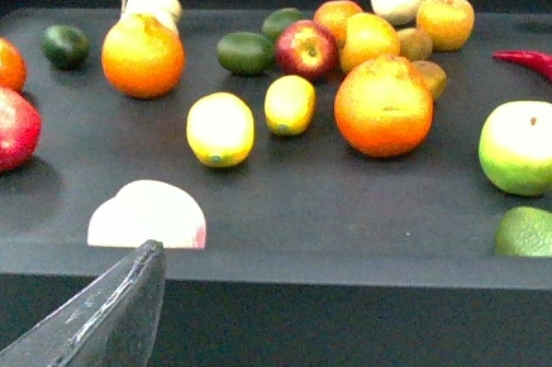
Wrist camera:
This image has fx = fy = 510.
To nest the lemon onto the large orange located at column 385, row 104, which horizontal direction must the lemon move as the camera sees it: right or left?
right
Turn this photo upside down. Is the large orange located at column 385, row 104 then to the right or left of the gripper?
left
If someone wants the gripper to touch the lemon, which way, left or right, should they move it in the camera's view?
left
